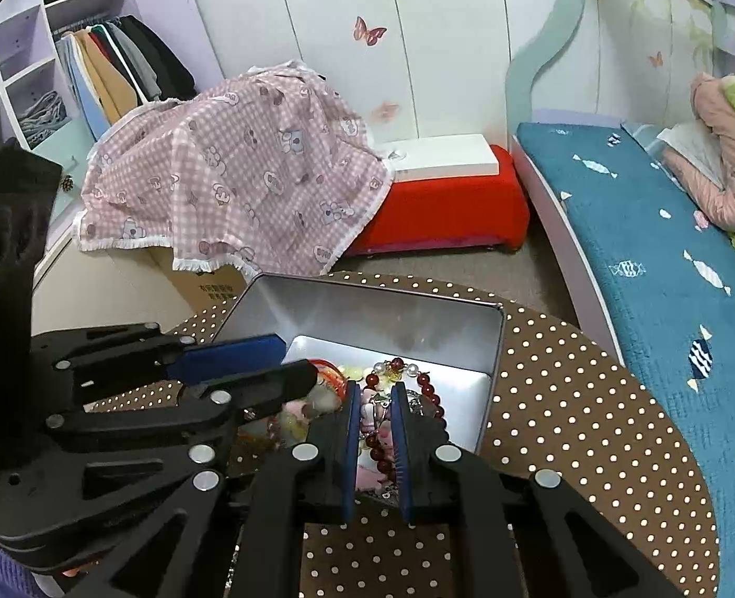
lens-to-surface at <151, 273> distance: 0.907 meters
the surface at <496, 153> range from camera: 1.111 meters
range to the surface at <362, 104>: 1.137 meters
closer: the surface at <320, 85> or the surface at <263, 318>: The surface at <263, 318>
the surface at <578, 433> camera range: 0.143 meters
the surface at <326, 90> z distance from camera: 0.895 meters
